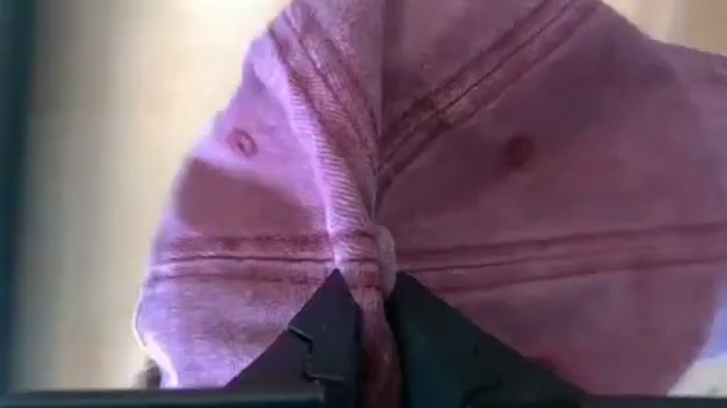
Which sits closer to the camera, the crown cloth at pixel [363, 246] or the spot at pixel [43, 90], in this frame?
a) the spot at pixel [43, 90]
b) the crown cloth at pixel [363, 246]
Answer:
b) the crown cloth at pixel [363, 246]
how far away is the spot at pixel [74, 388] from the camera in this shot
a) 4.2 inches
b) 7.4 inches
c) 13.3 inches
d) 2.3 inches
Answer:
b) 7.4 inches
which of the spot at pixel [342, 286] and the spot at pixel [3, 155] does the camera see from farther away
a) the spot at pixel [3, 155]
b) the spot at pixel [342, 286]
Answer:
a) the spot at pixel [3, 155]
